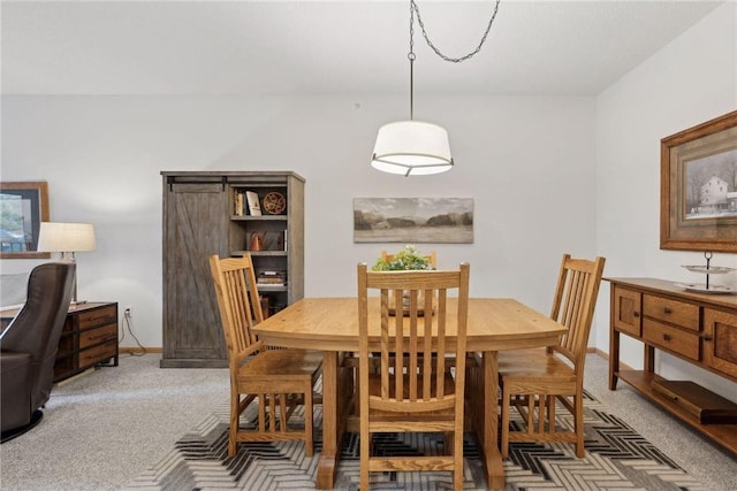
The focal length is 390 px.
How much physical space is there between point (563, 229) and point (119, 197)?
15.3ft

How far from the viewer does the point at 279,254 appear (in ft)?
12.0

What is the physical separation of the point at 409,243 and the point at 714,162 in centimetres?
244

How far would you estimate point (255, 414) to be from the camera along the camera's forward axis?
8.57ft

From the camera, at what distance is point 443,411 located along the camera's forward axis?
177cm

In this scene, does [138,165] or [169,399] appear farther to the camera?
[138,165]

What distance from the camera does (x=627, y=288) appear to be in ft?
9.16

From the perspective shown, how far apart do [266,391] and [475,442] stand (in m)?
1.20

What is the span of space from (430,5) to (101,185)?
12.2ft

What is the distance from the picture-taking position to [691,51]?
9.11 ft

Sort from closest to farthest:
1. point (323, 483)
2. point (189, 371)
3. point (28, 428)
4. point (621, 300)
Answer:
1. point (323, 483)
2. point (28, 428)
3. point (621, 300)
4. point (189, 371)

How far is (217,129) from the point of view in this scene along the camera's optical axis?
4.11 metres

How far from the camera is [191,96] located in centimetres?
409

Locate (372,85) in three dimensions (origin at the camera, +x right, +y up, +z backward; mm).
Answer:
(40, 1570, -3818)

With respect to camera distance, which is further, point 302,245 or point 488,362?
point 302,245

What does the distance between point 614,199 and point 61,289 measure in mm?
4542

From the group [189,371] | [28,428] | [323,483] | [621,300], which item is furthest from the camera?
[189,371]

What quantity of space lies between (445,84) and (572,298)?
2445 millimetres

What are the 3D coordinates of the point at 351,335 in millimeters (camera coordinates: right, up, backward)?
(-73, -394, -1710)

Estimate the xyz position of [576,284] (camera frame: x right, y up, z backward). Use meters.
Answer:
(1.19, -0.22, -2.23)

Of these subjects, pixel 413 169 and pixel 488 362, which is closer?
pixel 488 362

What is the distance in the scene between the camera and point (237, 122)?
4.11 meters

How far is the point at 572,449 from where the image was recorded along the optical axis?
6.98 feet
